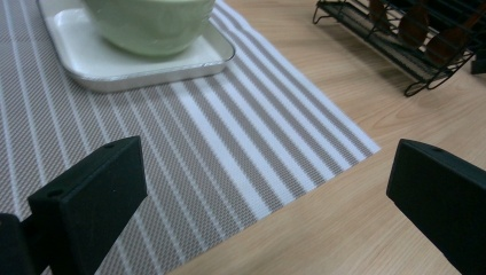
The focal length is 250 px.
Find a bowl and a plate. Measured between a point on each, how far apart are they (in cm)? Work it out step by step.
Bowl: pixel (150, 22), depth ≈ 18.8 cm
Plate: pixel (115, 65), depth ≈ 21.8 cm
Offset across the image ≈ 4.9 cm
Depth offset = 21.8 − 18.8 = 3.0 cm
Distance = √(offset across the image² + depth offset²) = √(4.9² + 3.0²) = 5.7 cm
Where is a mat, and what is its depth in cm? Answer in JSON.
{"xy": [229, 142], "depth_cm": 19.5}
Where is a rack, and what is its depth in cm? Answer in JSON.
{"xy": [413, 46], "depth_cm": 33.9}
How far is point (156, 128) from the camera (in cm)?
18.7
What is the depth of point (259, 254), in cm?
14.5
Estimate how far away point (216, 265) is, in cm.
13.6
